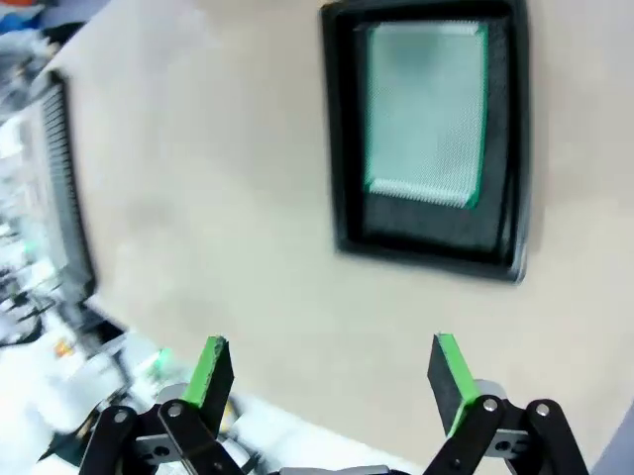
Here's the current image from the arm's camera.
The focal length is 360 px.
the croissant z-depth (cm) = not in frame
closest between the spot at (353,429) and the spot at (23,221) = spot at (353,429)
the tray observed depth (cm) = 24.2
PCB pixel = (426,110)
